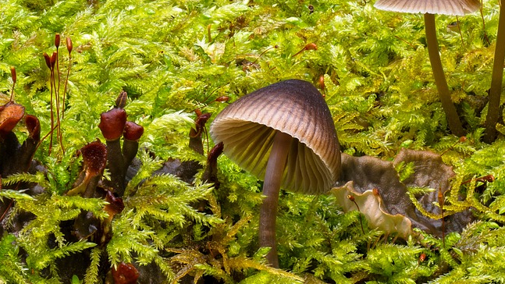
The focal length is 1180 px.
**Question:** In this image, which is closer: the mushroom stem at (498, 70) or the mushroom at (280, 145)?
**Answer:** mushroom

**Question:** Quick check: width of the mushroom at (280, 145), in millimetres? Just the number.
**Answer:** 16

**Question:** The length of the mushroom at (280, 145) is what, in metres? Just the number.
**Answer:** 0.024

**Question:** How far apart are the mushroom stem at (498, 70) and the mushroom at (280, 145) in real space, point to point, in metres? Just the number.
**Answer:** 0.054

